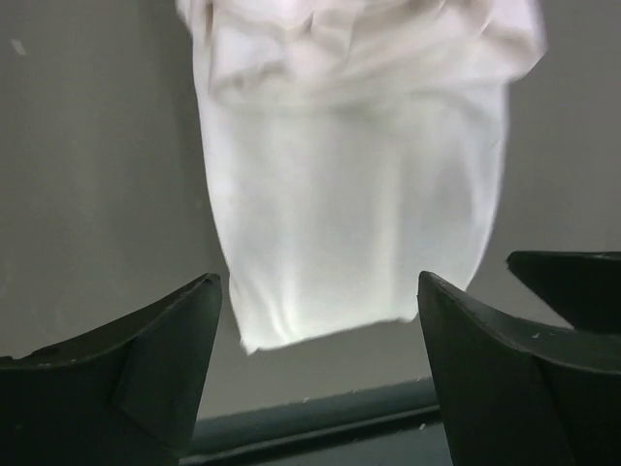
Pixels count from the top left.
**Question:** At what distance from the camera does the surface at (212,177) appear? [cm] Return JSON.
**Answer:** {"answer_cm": 21.3}

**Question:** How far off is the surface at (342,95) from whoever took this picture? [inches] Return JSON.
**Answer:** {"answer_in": 8.8}

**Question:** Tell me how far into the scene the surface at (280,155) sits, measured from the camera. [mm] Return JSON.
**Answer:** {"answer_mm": 221}

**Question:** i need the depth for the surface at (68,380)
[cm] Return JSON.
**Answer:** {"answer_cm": 5.9}

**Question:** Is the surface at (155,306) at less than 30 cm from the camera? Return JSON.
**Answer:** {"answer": true}

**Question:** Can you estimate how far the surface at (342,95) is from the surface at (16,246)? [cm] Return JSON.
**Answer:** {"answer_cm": 20.3}

